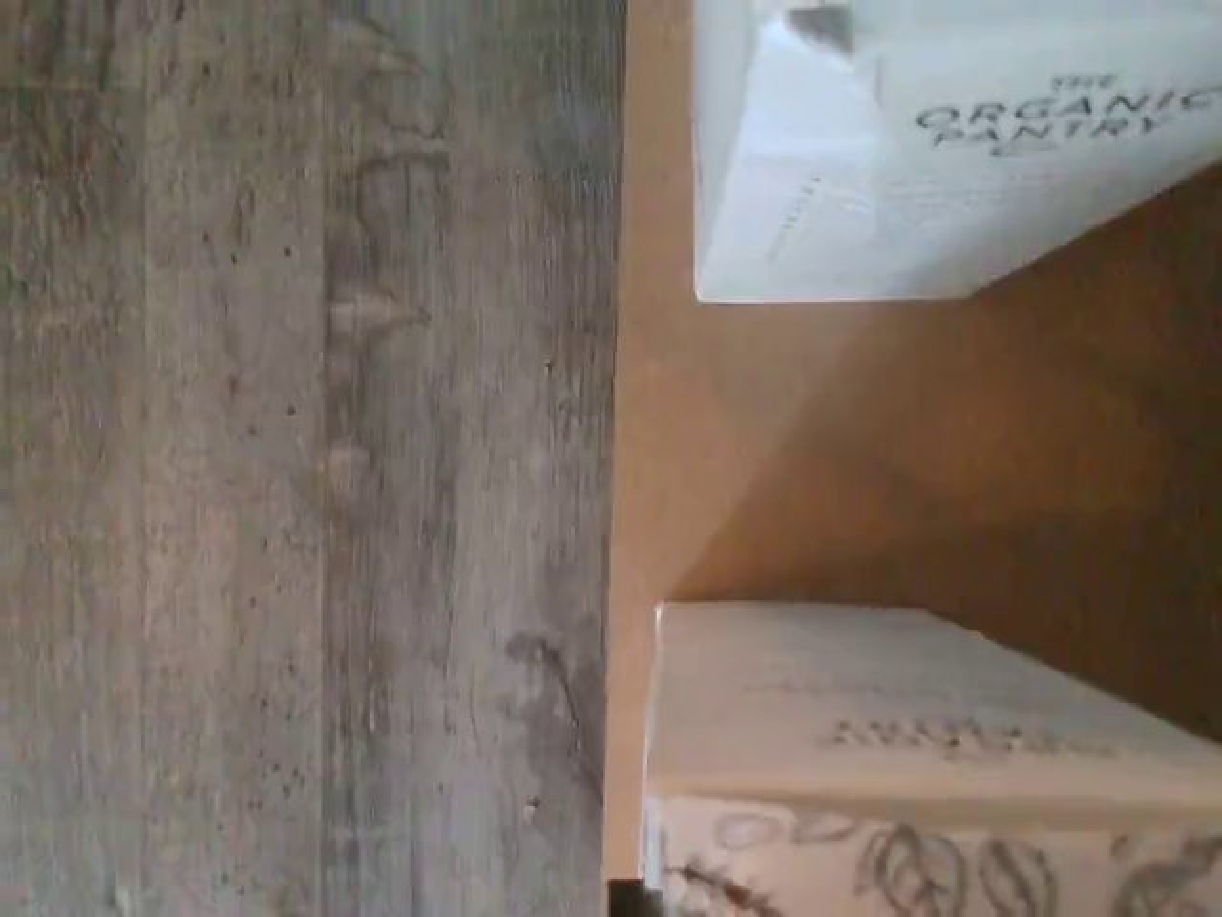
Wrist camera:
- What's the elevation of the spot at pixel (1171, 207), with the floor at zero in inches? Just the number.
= 3.1
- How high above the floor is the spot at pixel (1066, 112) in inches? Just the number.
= 9.4
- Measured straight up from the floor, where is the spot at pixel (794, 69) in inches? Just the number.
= 9.7
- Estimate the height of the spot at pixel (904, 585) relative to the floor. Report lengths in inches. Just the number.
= 3.0
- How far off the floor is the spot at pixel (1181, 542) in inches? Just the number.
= 3.0
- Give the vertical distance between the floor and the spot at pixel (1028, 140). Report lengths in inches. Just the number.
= 9.1
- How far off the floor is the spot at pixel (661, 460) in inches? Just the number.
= 2.9
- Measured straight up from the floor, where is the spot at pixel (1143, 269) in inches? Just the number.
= 3.1
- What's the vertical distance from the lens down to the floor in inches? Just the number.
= 14.1
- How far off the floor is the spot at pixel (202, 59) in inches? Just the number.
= 0.0
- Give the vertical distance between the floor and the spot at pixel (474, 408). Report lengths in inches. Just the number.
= 0.0
